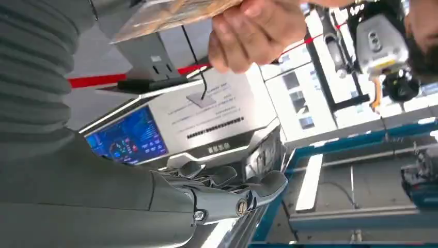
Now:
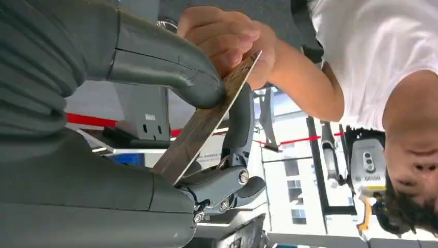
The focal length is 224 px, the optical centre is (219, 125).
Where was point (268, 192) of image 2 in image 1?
[276, 109]
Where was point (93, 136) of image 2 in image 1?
[112, 91]
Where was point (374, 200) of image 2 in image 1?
[384, 76]
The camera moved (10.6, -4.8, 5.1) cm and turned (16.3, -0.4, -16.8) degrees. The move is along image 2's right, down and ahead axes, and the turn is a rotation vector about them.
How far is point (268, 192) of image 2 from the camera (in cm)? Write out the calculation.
Same point in image 1: (276, 109)
Lens distortion: small
Without the rotation = (276, 109) rotated by (-16.3, 0.4, 16.8) degrees = (272, 191)
Shift in x = 272 - 268 = 4 px, too small to triangulate
Depth by eye ~ 515.8 cm
